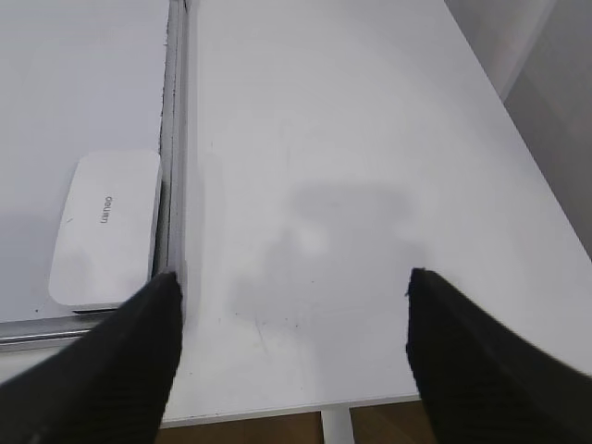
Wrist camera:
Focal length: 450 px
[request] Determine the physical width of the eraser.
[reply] 6.4 centimetres
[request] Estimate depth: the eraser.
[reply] 30.9 centimetres
